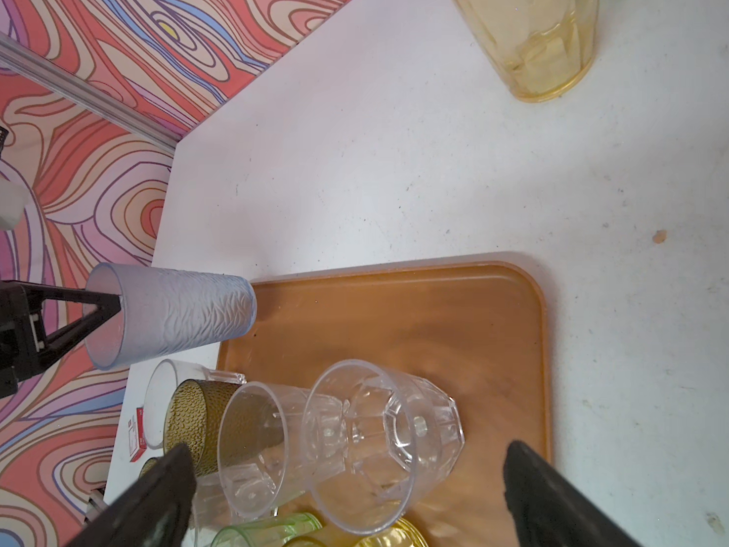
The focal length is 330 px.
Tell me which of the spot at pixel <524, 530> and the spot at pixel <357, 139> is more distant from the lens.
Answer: spot at pixel <357, 139>
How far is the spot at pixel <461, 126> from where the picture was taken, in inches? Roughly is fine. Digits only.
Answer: 12
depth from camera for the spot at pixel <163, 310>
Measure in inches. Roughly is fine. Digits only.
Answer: 11
